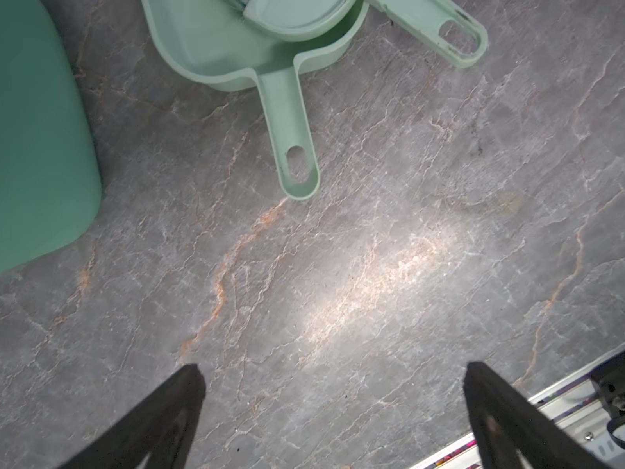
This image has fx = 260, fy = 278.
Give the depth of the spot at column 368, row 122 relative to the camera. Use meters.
0.203 m.
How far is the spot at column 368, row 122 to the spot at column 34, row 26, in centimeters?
21.7 cm.
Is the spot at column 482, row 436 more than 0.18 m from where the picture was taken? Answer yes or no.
No.
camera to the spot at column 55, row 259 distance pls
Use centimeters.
23.3 cm.
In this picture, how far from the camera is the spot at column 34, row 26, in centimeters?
16.8 cm.
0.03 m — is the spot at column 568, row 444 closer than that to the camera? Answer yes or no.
No.
